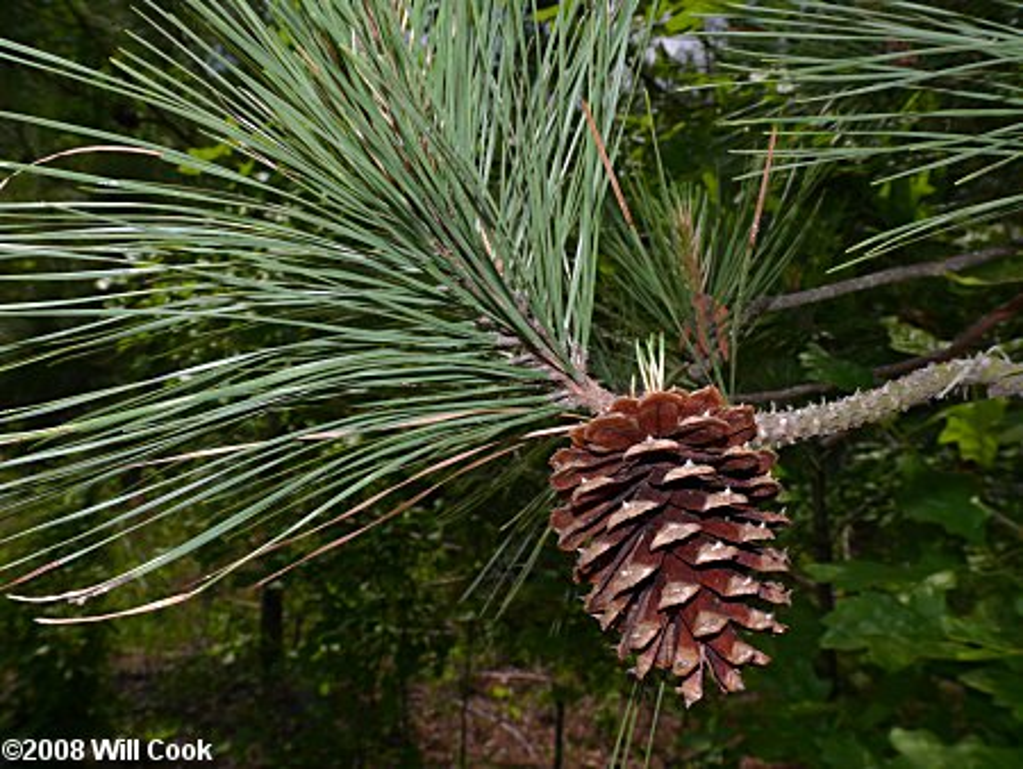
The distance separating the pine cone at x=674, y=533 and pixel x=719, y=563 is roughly 2.3 cm.
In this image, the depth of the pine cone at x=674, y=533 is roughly 47.8 cm.
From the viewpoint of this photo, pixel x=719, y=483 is 48.7 cm away.
